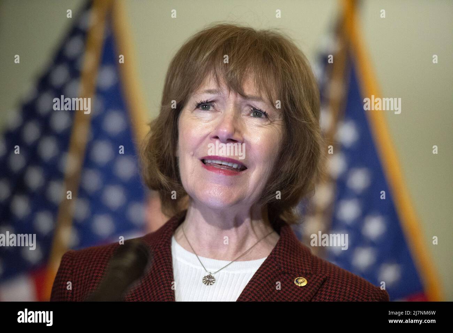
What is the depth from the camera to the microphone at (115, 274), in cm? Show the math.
Edges: (141, 241), (103, 301)
Actual size across the view ≈ 18.7 cm
Size in the image = sqrt((141 - 103)^2 + (301 - 241)^2) = 71 px
Focal length ≈ 450 px
Distance from the camera = focal length * actual size / size in the image = 450 * 18.7 / 71 = 118.5 cm
